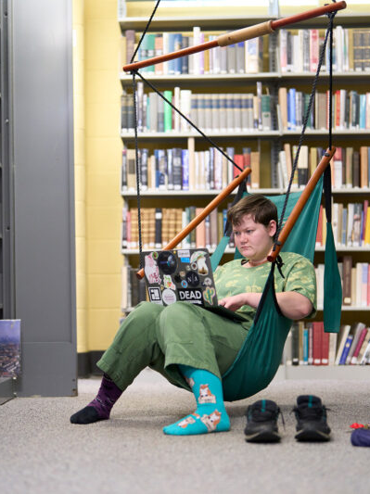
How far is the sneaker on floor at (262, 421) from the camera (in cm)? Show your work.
Edge pixels: (262, 399), (262, 443)
Actual span ≈ 12.2 cm
Apparent span = 443 − 399 = 44 px
Focal length ≈ 750 px
Depth = focal length × actual span ÷ apparent span = 750 × 12.2 ÷ 44 = 208.0 cm
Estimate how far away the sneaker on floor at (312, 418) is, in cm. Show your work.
Edge pixels: (312, 395), (312, 442)
Actual span ≈ 13.3 cm
Apparent span = 442 − 395 = 47 px
Depth = focal length × actual span ÷ apparent span = 750 × 13.3 ÷ 47 = 212.2 cm
